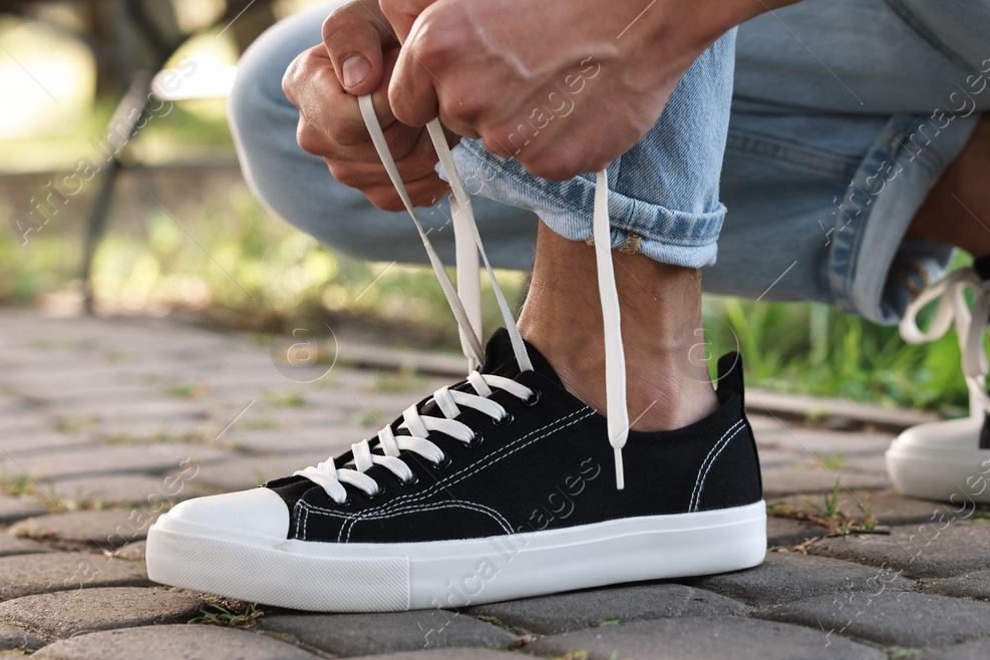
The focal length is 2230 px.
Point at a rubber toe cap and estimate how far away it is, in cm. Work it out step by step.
Location: (234, 515)
Opposite edges: (165, 515), (288, 515)
Span in pixels = 288 - 165 = 123 px
Real span ≈ 6.0 cm
Distance from the camera = focal length × real span / span in pixels = 2230 × 6.0 / 123 = 108.8 cm
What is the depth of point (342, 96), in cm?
107.9
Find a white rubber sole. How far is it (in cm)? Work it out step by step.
Location: (452, 561)
Opposite edges: (148, 576), (765, 547)
Span in pixels = √((765 - 148)² + (576 - 547)²) = 618 px
Real span ≈ 29.8 cm
Distance from the camera = focal length × real span / span in pixels = 2230 × 29.8 / 618 = 107.5 cm
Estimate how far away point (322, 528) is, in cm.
106.6
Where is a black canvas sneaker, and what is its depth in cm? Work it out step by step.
Location: (485, 487)
Opposite edges: (148, 550), (750, 439)
Span in pixels = √((750 - 148)² + (550 - 439)²) = 612 px
Real span ≈ 30.1 cm
Distance from the camera = focal length × real span / span in pixels = 2230 × 30.1 / 612 = 109.7 cm
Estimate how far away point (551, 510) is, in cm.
109.7
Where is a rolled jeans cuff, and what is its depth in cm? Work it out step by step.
Location: (581, 205)
Opposite edges: (455, 167), (715, 250)
Span in pixels = √((715 - 455)² + (250 - 167)²) = 273 px
Real span ≈ 13.2 cm
Distance from the camera = focal length × real span / span in pixels = 2230 × 13.2 / 273 = 107.8 cm
